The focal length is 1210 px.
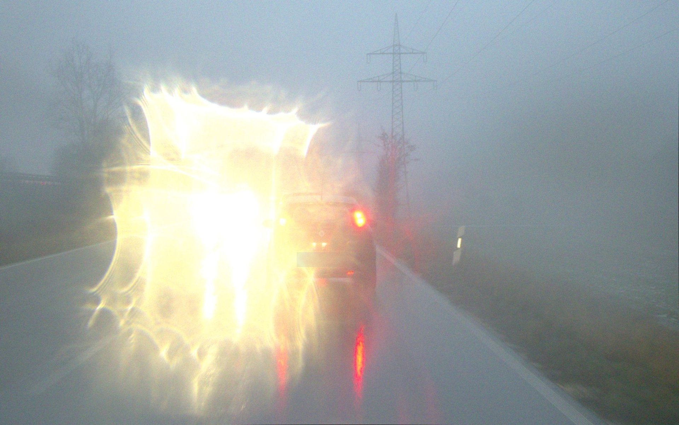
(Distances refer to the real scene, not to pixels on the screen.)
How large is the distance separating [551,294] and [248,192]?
150 feet

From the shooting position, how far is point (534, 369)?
1053cm

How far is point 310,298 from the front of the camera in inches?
681

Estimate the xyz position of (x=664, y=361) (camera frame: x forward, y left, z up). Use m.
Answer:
(10.26, -2.77, -1.29)

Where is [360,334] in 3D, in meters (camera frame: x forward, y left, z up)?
(17.27, -0.33, -1.79)

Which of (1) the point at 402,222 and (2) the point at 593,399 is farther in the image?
(1) the point at 402,222

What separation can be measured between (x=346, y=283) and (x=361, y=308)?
42 centimetres

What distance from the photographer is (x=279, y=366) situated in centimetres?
1715

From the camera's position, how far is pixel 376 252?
17353 mm

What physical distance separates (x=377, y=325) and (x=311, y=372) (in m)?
1.15

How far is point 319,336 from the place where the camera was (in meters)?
17.3

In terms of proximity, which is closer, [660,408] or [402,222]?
[660,408]

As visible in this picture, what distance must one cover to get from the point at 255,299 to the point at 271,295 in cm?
30

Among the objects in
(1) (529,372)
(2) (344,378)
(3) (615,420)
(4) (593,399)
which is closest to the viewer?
(3) (615,420)

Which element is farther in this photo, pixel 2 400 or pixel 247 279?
pixel 247 279

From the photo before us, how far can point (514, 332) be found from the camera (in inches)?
527

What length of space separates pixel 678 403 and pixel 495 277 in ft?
33.9

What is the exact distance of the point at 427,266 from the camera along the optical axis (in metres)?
23.2

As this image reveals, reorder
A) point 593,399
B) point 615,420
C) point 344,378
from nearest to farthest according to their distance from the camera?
point 615,420 < point 593,399 < point 344,378

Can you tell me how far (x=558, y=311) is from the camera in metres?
14.7

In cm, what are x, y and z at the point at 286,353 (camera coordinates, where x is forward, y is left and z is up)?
(1728, 72, -205)

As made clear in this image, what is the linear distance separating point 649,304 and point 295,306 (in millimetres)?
4986

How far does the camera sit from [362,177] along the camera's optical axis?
17392 mm
